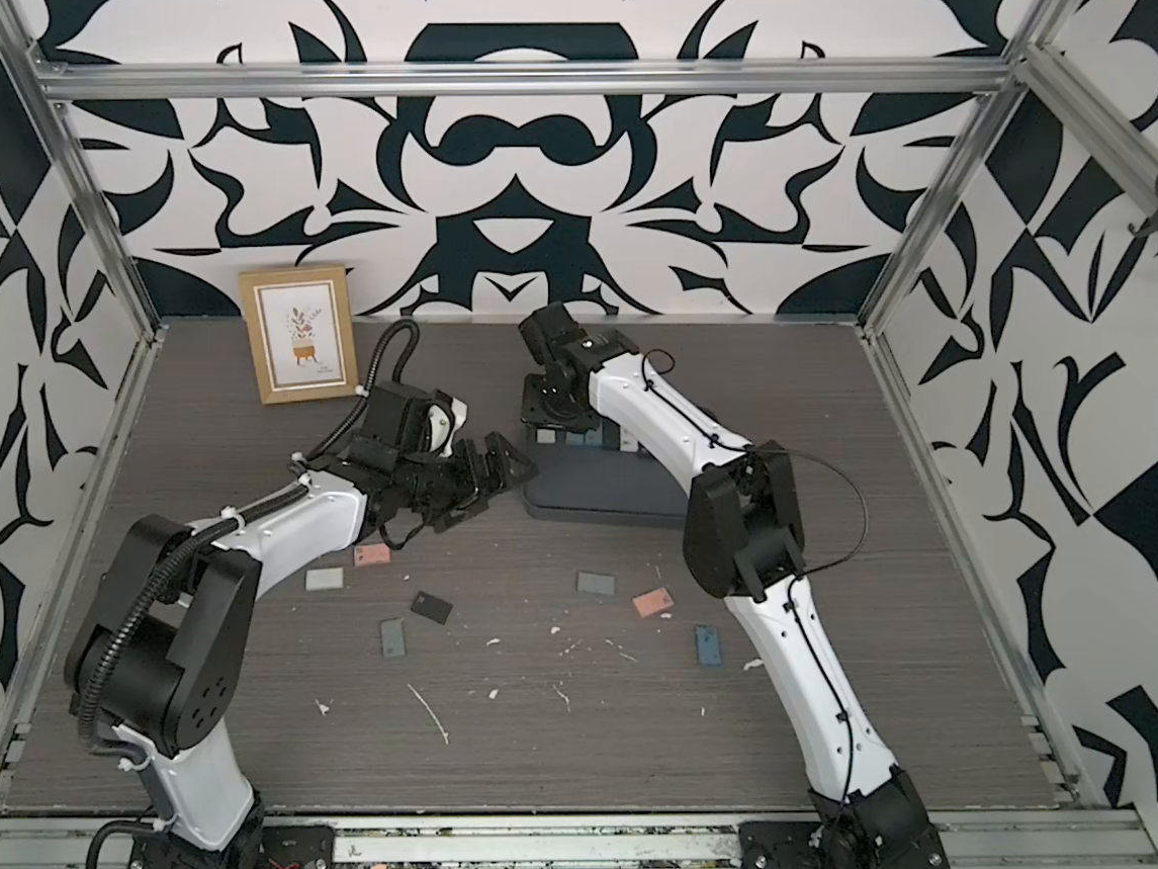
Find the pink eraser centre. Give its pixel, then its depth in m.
(657, 600), 0.927 m
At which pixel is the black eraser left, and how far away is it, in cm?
(431, 607), 93.0 cm
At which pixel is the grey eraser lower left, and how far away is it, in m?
(391, 631), 0.901 m
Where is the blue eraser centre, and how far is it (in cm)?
(707, 637), 89.5 cm
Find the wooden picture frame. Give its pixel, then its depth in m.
(303, 335), 1.081 m
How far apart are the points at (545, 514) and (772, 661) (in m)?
0.374
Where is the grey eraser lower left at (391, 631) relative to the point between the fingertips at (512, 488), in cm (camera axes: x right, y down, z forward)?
-14.1, 16.9, 0.1
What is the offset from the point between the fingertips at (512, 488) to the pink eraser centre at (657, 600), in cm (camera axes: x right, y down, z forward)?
17.7, 13.9, 2.8
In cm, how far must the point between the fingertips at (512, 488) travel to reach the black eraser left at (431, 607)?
18.0
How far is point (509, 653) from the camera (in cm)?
89.3
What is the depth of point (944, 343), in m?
1.099
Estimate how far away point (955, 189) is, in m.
1.051
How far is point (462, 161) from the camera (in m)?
1.050
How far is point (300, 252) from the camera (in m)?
1.168
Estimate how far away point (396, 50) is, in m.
0.932
